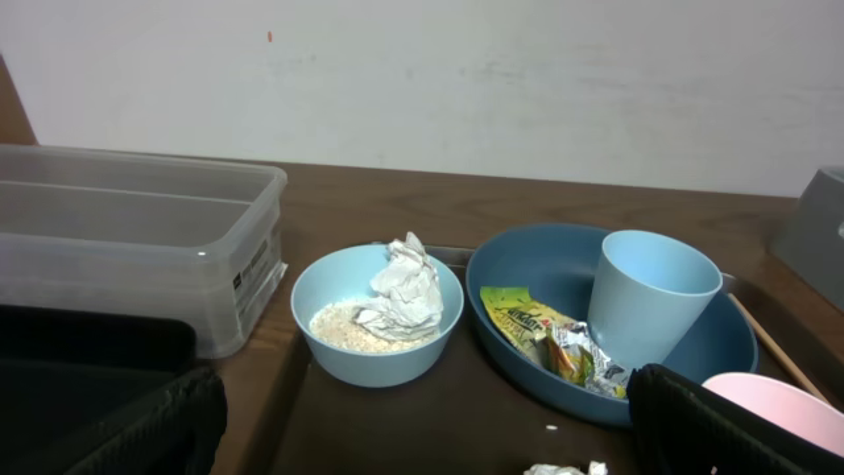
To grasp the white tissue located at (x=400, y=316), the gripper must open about 5.4 cm.
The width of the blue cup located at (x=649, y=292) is 6.6 cm.
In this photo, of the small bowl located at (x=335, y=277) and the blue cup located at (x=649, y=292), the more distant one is the small bowl.
